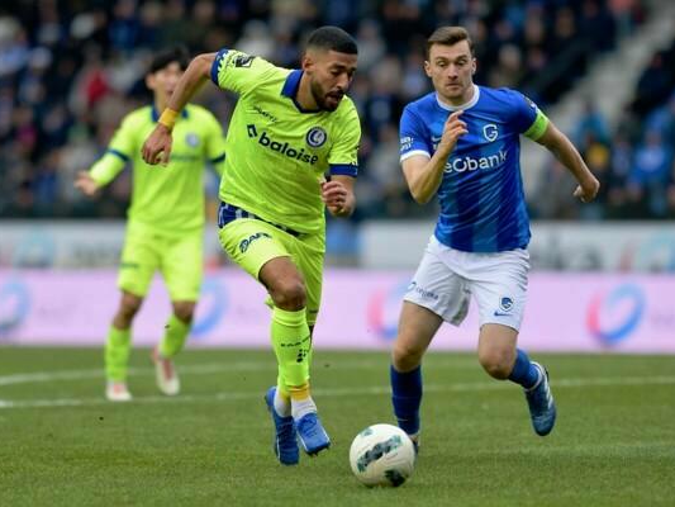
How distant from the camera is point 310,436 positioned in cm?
1691

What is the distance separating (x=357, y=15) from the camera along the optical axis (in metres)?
54.1

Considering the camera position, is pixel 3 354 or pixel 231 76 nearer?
pixel 231 76

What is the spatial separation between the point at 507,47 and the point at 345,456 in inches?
1205

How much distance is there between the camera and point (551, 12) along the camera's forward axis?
50.5 m

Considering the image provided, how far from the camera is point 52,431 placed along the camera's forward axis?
21215mm

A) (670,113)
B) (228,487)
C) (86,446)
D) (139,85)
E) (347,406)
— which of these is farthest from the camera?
(139,85)

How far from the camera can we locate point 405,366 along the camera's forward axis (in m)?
18.6

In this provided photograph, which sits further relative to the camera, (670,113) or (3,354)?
(670,113)

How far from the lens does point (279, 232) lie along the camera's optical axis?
18124mm

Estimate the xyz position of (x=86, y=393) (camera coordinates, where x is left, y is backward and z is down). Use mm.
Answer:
(2164, -27387, 1208)

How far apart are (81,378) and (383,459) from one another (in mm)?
14795

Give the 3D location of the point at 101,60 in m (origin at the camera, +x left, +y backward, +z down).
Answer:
(4.17, -56.21, -3.42)

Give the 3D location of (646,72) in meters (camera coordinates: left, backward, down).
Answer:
(-4.56, -46.79, -2.66)

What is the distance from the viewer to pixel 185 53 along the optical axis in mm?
27013

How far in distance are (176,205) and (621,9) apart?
25.0 m

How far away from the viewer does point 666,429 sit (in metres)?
21.0

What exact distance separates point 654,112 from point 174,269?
20.2 meters

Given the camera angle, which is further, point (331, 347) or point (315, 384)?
point (331, 347)

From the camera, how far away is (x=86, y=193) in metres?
25.6

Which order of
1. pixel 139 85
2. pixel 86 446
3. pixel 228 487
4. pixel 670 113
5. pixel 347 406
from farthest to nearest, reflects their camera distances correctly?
pixel 139 85 → pixel 670 113 → pixel 347 406 → pixel 86 446 → pixel 228 487

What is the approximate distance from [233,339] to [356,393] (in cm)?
1300

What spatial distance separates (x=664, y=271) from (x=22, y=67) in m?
21.1
